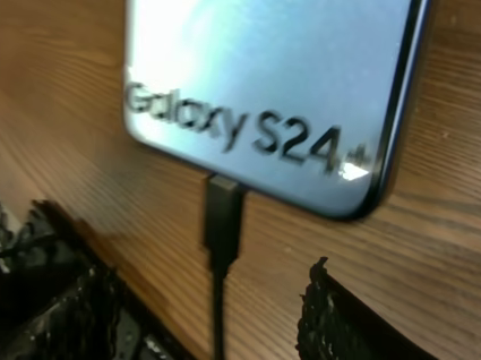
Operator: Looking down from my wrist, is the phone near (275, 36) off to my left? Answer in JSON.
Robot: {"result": false}
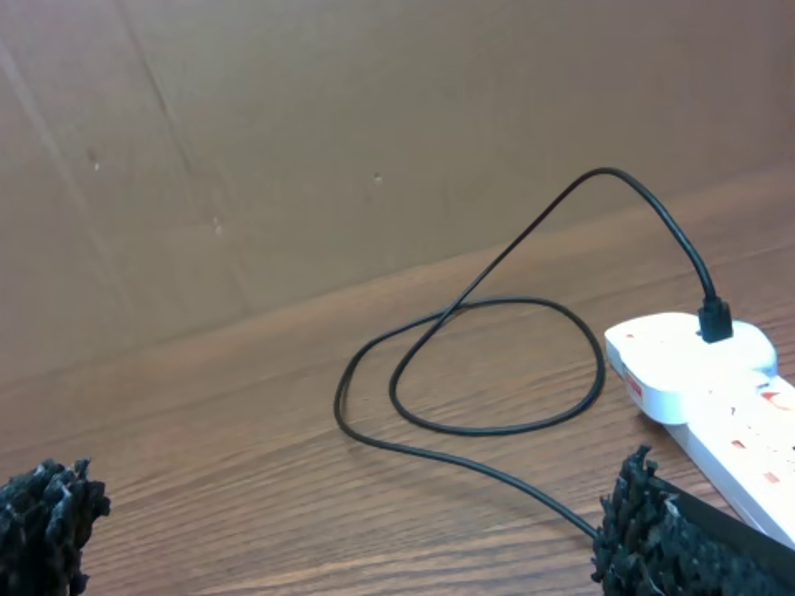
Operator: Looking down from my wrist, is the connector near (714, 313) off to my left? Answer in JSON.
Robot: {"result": false}
